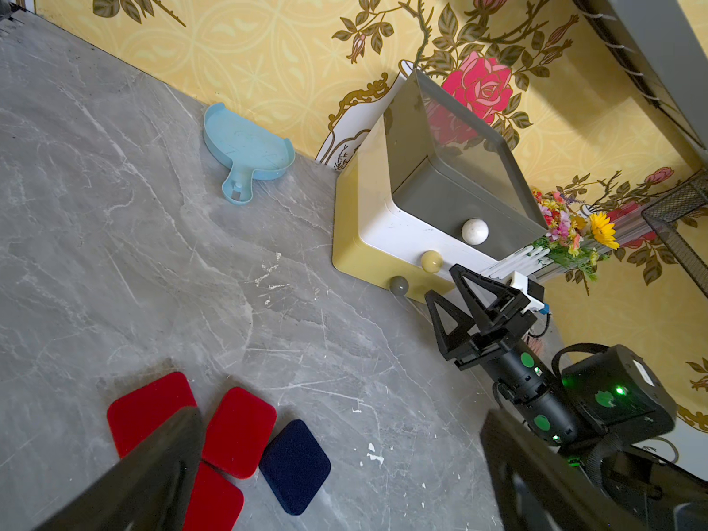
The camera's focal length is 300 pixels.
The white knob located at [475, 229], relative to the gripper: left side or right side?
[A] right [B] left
A
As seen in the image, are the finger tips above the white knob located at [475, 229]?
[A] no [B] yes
A
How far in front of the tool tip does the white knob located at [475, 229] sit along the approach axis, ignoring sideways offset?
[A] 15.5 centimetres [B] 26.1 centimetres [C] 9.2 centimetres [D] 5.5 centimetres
B
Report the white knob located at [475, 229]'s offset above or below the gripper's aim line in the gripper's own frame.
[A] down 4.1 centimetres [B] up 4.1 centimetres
A
